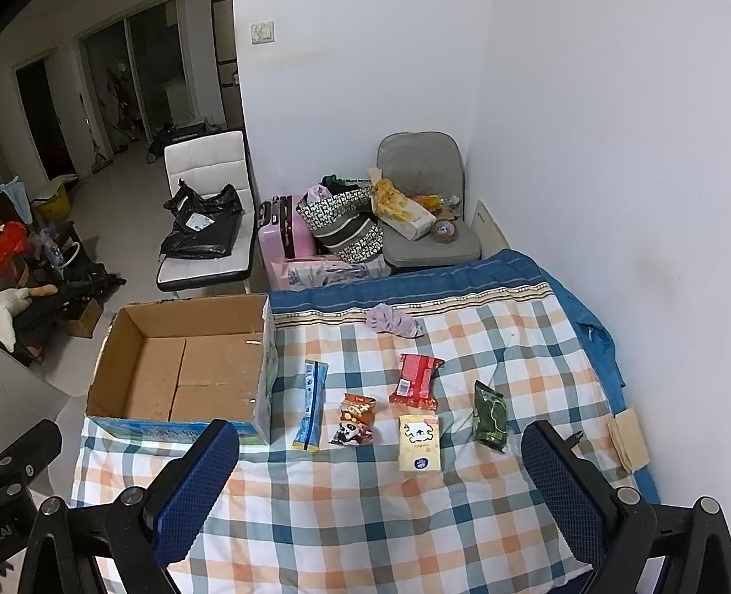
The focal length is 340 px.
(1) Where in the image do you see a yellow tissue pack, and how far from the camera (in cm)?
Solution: x=421, y=442, 49.7 cm
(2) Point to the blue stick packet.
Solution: x=311, y=405
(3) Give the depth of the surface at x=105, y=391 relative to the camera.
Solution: 49.6 cm
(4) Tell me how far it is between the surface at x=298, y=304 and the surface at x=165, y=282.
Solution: 87.0 cm
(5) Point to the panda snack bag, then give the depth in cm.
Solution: x=353, y=419, 52.9 cm
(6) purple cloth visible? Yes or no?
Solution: Yes
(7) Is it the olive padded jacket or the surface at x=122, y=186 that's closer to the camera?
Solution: Not in view
